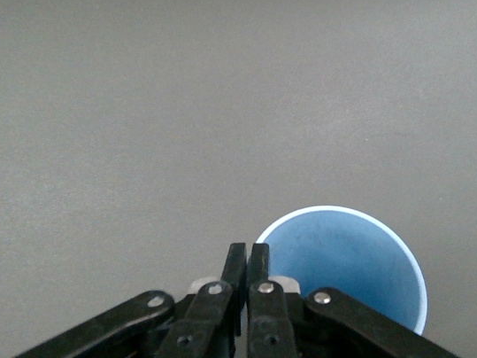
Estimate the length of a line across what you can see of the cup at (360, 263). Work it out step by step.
True span ≈ 7.3 cm
Edges: (264, 232), (425, 284)
Span in the image = √((425 − 264)² + (284 − 232)²) = 169 px
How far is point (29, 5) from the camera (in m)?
0.273
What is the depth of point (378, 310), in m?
0.175
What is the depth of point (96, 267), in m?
0.233
